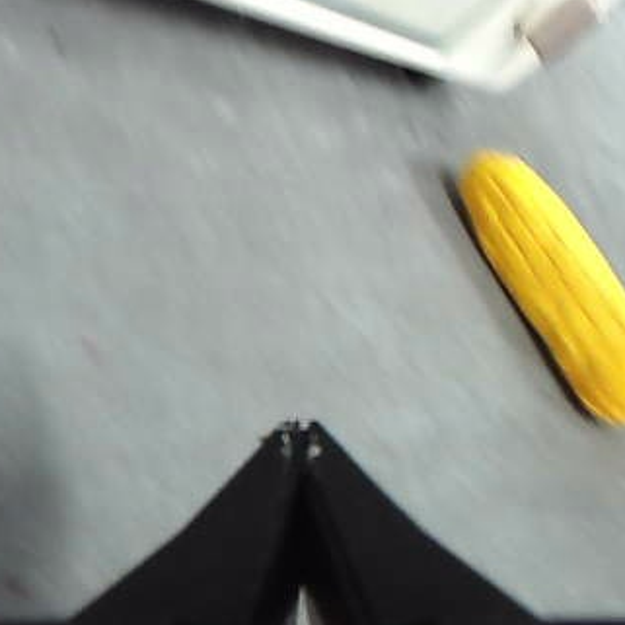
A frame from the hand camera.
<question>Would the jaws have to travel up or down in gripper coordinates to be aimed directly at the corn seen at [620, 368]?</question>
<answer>Down</answer>
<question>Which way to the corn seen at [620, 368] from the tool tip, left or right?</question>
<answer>Right</answer>
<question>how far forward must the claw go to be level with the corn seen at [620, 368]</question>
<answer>About 216 millimetres</answer>
